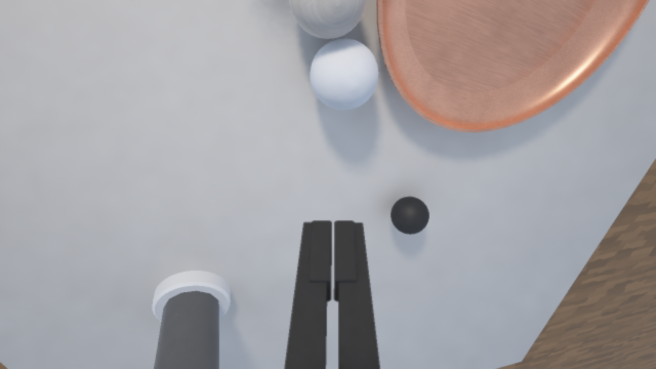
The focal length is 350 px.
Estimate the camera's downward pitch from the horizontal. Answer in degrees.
~51°

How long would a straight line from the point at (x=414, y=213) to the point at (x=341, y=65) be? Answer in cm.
~20.3 cm

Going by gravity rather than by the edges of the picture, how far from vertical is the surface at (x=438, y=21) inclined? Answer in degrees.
~90°

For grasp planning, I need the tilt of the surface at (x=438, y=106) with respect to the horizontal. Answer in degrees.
~31°

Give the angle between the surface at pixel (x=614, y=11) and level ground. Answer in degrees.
~33°

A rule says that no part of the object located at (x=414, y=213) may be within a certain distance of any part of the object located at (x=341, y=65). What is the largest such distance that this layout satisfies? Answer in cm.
~15.0 cm

